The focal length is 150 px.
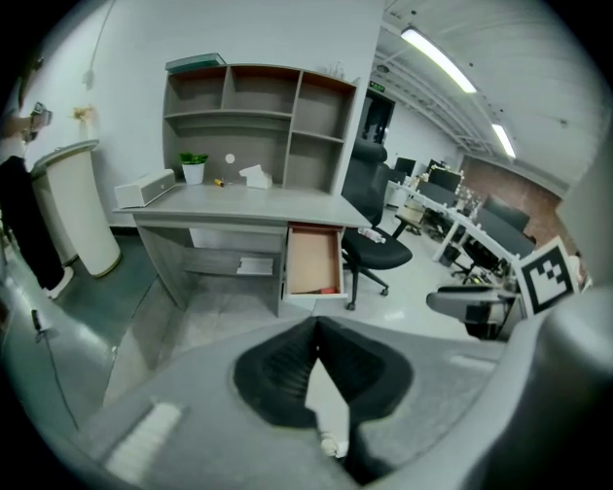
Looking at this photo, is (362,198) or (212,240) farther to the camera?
(362,198)

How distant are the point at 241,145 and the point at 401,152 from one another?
3.563 meters

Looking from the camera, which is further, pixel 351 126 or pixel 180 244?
pixel 180 244

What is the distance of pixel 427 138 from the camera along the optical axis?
2.432 meters

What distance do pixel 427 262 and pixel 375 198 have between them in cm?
137.9

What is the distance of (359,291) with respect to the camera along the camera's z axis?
3.723ft

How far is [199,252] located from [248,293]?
16.45 inches

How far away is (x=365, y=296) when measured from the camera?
1101mm

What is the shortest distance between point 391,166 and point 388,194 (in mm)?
726

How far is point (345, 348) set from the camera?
2.90 inches

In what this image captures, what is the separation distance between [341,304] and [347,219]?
0.738m

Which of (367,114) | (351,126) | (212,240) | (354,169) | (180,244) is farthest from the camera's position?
(367,114)

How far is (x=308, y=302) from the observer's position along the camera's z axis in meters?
0.816

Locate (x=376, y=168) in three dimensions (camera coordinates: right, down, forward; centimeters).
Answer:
(55.8, -61.8, 104.1)

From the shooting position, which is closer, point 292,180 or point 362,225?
point 362,225

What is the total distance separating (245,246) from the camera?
945mm

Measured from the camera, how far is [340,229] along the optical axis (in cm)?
53.7

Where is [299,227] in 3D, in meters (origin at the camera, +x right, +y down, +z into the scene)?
(-0.026, -0.062, 0.528)

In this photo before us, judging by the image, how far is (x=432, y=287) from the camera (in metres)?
1.270

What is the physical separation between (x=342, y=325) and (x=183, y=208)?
53.4 cm

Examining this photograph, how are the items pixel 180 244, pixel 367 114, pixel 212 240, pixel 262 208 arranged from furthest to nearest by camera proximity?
pixel 367 114 → pixel 212 240 → pixel 180 244 → pixel 262 208

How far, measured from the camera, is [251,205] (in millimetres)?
469

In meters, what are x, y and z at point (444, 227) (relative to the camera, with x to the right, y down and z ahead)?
(2.884, -0.358, 2.392)
